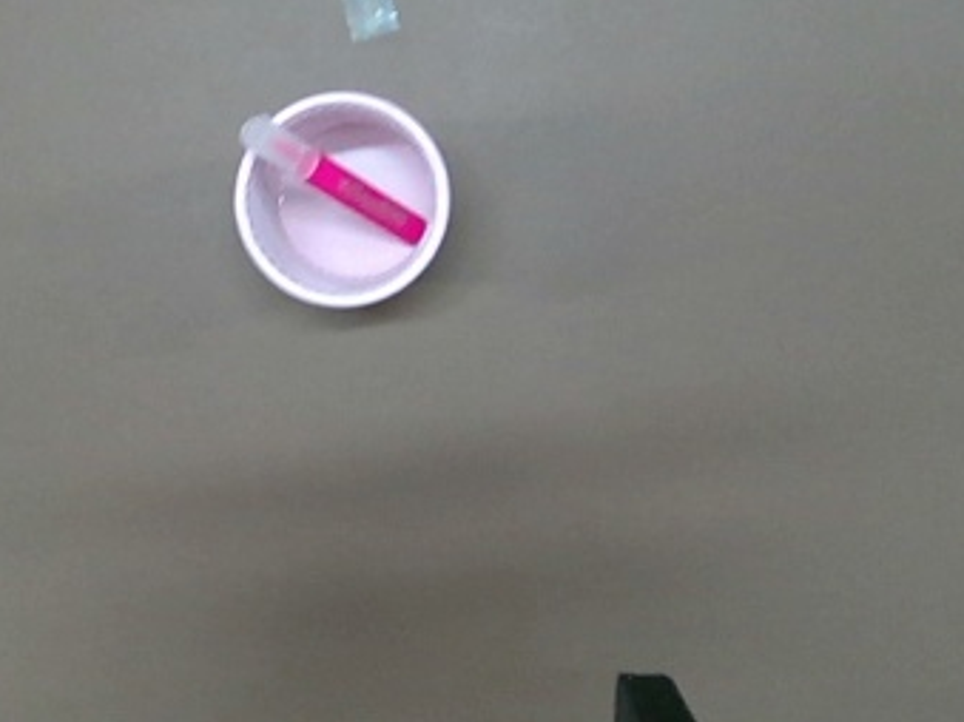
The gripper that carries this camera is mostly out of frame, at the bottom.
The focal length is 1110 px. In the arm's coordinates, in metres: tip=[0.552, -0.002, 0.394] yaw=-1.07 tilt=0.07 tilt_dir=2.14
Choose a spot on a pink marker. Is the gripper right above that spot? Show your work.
Pink marker: pixel (263, 135)
Spot straight below the gripper: (399, 333)
Error right in the picture ≈ -0.052 m
Error up in the picture ≈ 0.097 m
Picture right, in the arm's axes = (cos(yaw), sin(yaw)) = (cos(-1.07), sin(-1.07)) = (0.480, -0.877)
Picture up, in the arm's axes = (-sin(yaw), cos(yaw)) = (0.877, 0.480)
Move = error right · picture right + error up · picture up = -0.052 · (0.480, -0.877) + 0.097 · (0.877, 0.480) = (0.060, 0.092) m
Goal = tip + move = (0.552, -0.002) + (0.060, 0.092) = (0.612, 0.090) m
Length of the move = √(0.060² + 0.092²) = 0.110 m
Lined up (within 0.02 m)? 0.110 ≥ 0.02, so no
